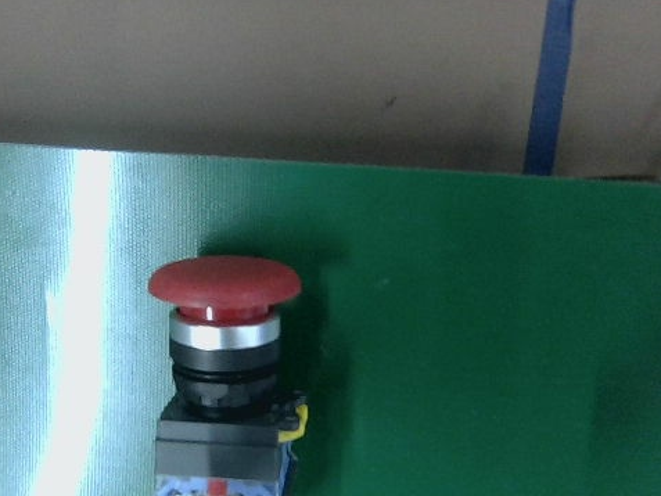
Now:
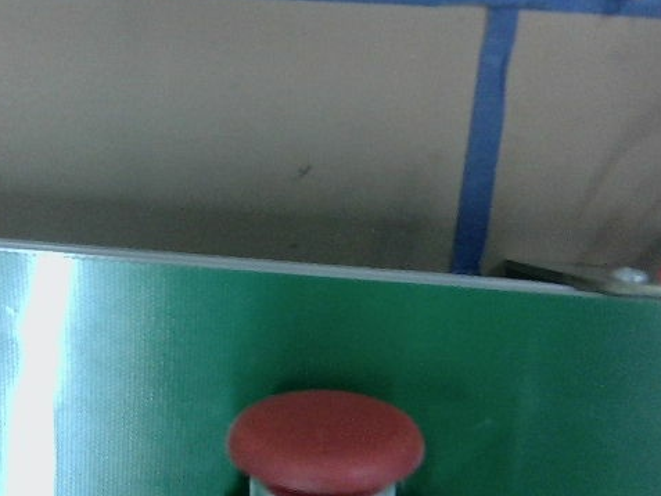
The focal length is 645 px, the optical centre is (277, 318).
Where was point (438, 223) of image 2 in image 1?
[510, 147]
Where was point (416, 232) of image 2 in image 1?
[489, 155]
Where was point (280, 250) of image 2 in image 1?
hidden
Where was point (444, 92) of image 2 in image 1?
[516, 28]
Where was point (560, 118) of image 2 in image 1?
[623, 49]
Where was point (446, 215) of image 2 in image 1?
[517, 139]
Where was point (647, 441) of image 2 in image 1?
out of view
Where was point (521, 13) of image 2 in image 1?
out of view
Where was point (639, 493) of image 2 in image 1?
out of view
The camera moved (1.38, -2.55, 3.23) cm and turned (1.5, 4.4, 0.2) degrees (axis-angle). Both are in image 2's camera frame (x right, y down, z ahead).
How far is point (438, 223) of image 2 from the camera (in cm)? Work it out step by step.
Same point in image 1: (510, 147)
Lens distortion: small
Without the rotation = (510, 147) rotated by (-1.5, -4.4, -0.2) degrees = (454, 168)
Disparity in y = 168 − 223 = -55 px
Pixels from centre = 168 − 318 = -150 px
Depth = (focal length × move down − pixels from centre × move ahead) / disparity = (645 × (-2.55) − (-150) × 3.23) / (-55) = (-1644.75 − (-484.5)) / (-55) = -1160.25 / (-55) = 21.1 cm
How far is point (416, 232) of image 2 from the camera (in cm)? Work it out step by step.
Same point in image 1: (489, 155)
Lens distortion: small
Without the rotation = (489, 155) rotated by (-1.5, -4.4, -0.2) degrees = (434, 176)
Disparity in y = 176 − 232 = -56 px
Pixels from centre = 176 − 318 = -142 px
Depth = (focal length × move down − pixels from centre × move ahead) / disparity = (645 × (-2.55) − (-142) × 3.23) / (-56) = (-1644.75 − (-458.66)) / (-56) = -1186.09 / (-56) = 21.2 cm
